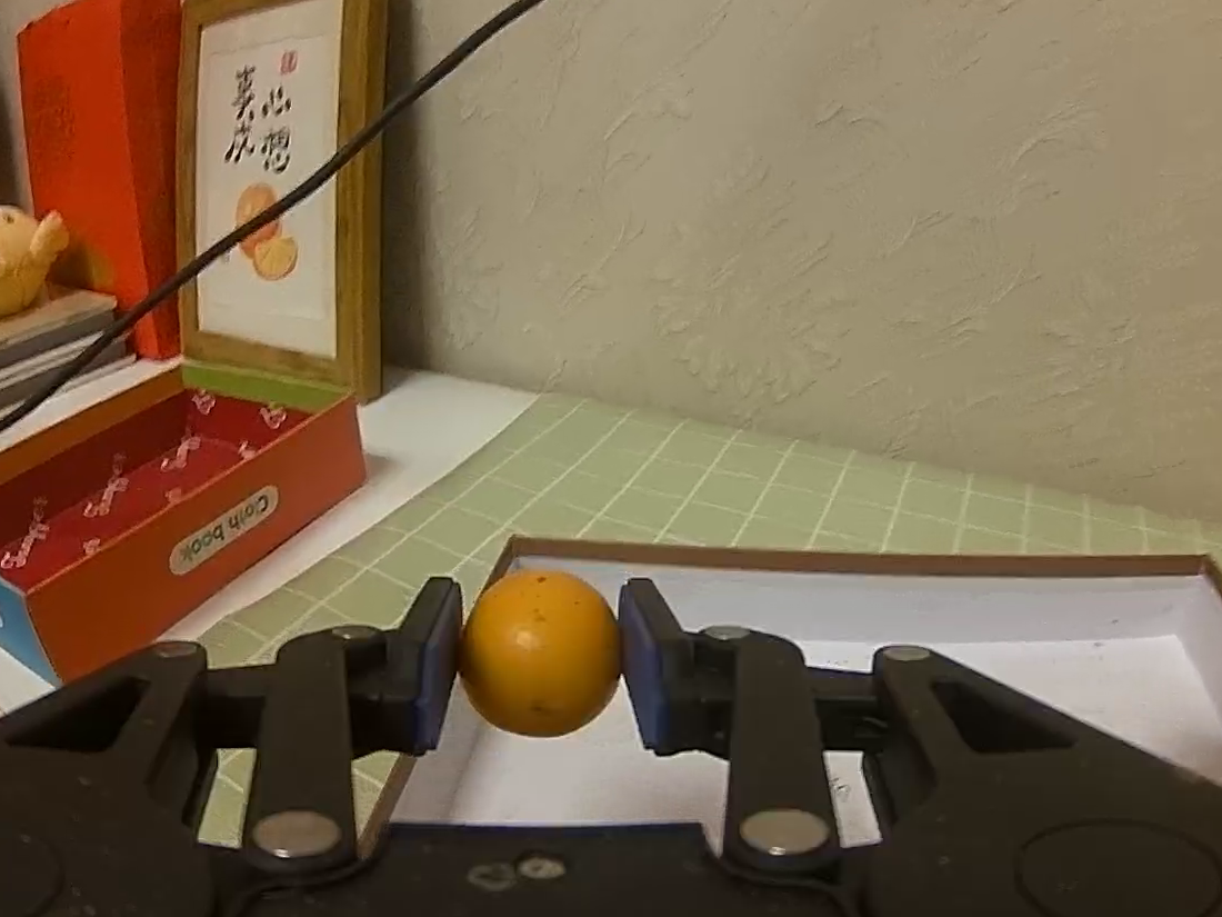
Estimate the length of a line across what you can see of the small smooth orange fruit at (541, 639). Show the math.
Real span ~ 3.1 cm
Endpoints: (541, 569), (541, 738)
Span in pixels = 738 - 569 = 169 px
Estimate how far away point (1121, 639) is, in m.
0.305
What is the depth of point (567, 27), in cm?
52.5
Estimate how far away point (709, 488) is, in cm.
46.4
